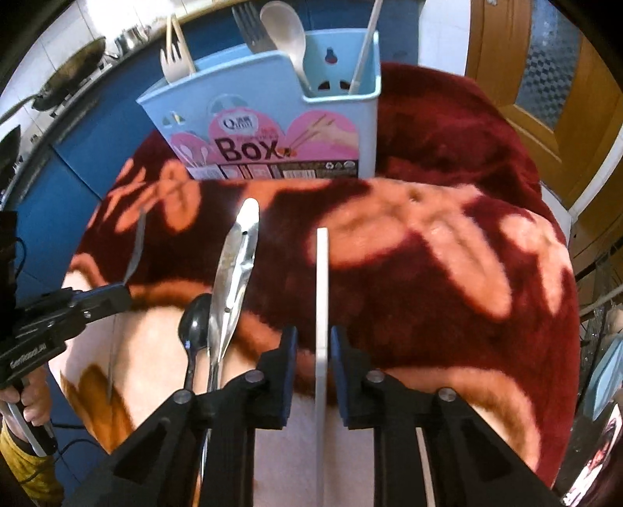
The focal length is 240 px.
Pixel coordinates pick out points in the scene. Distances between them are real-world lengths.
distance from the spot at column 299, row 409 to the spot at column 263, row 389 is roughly 1.9 in
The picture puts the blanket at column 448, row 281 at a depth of 5.0 in.
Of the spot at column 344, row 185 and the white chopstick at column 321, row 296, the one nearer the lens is the white chopstick at column 321, row 296.
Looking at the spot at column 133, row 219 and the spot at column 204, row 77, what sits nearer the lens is the spot at column 204, row 77.
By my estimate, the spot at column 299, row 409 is 4.4 in from the camera.
